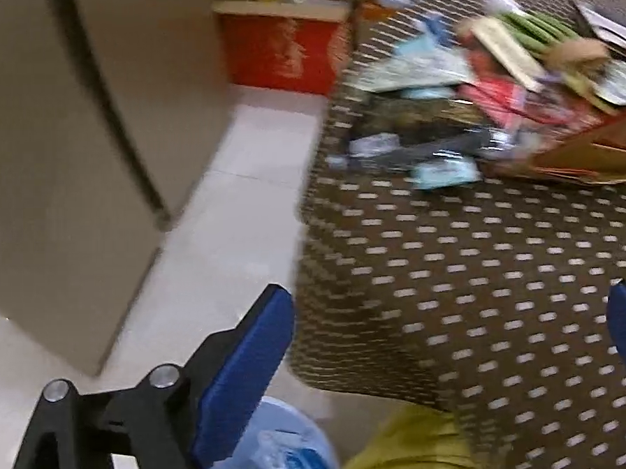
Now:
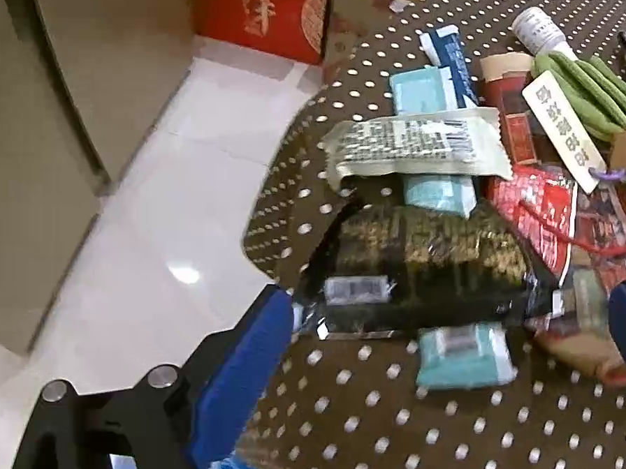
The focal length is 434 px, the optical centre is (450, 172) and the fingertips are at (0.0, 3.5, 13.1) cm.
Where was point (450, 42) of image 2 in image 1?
[436, 21]
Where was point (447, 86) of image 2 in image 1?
[431, 41]
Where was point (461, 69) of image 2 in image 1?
[443, 34]
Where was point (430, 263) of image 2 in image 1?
[419, 122]
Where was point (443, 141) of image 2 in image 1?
[428, 67]
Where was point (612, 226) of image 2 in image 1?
[554, 109]
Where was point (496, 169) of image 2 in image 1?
[464, 79]
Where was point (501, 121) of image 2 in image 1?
[470, 57]
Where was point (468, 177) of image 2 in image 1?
[446, 86]
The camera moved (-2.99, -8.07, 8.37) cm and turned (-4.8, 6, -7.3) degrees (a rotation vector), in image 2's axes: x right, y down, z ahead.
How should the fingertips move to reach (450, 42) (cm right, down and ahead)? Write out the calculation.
Match in image 1: (436, 21)
Lens distortion: too large to triangulate
Depth by eye ≈ 24.2 cm
Right of the camera ≈ 0.0 cm
Down from the camera ≈ -7.5 cm
From the fingertips = (right, down, depth) - fingertips = (0.0, -7.5, 24.2) - (0.0, 3.5, 13.1) = (0.0, -11.0, 11.1) cm
Is that point where the fingertips would close? no
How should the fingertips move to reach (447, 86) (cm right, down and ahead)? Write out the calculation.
Match in image 1: (431, 41)
Lens distortion: small
With the camera's turn undone = (431, 41) rotated by (4.8, -6, 7.3) degrees = (404, -5)
Disparity in y = -5 - 86 = -91 px
Pixels from centre = -5 - 172 = -177 px
Depth = (focal length × move down - pixels from centre × move ahead) / disparity = (434 × (-8.07) - (-177) × 8.37) / (-91) = (-3502.38 - (-1481.49)) / (-91) = -2020.89 / (-91) = 22.2 cm
Right of the camera = (x - centre x) × depth / focal length = (447 - 450) × 22.2 / 434 = -0.2 cm
Down from the camera = (y - centre y) × depth / focal length = (86 - 172) × 22.2 / 434 = -4.4 cm
From the fingertips = (right, down, depth) - fingertips = (-0.2, -4.4, 22.2) - (0.0, 3.5, 13.1) = (-0.2, -7.9, 9.1) cm
Is that point where the fingertips would close? no
